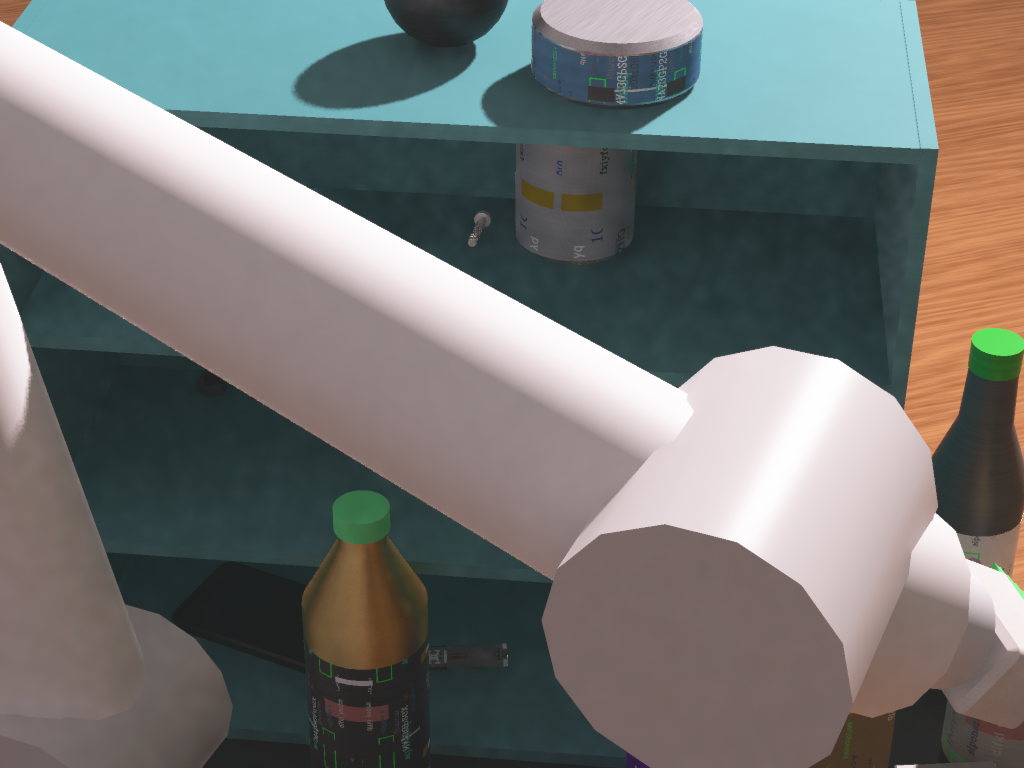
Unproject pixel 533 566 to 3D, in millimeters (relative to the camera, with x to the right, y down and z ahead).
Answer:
(7, 63, 727)

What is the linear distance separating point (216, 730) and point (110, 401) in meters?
0.263

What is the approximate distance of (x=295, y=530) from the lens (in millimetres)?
1180

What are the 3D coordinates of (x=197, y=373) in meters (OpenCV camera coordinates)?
(-0.198, -0.007, 1.316)

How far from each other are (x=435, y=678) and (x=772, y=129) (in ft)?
1.448

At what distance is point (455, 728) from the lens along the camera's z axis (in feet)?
4.072

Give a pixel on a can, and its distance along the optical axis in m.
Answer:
(616,51), 1.004 m

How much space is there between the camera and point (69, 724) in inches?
40.92

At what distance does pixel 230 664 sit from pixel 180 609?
56 mm

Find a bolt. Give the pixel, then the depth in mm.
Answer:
(481, 223), 1190 mm

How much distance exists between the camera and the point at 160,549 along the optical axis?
1.171 metres

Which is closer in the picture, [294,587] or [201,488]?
[201,488]

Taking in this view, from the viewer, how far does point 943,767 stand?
114.9 centimetres

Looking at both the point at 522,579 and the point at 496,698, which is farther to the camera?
the point at 496,698

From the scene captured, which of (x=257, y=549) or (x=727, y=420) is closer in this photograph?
(x=727, y=420)

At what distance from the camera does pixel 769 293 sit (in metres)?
1.141

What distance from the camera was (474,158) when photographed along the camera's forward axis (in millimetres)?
1219

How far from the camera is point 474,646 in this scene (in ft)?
4.206

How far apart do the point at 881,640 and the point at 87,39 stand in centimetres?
58.7
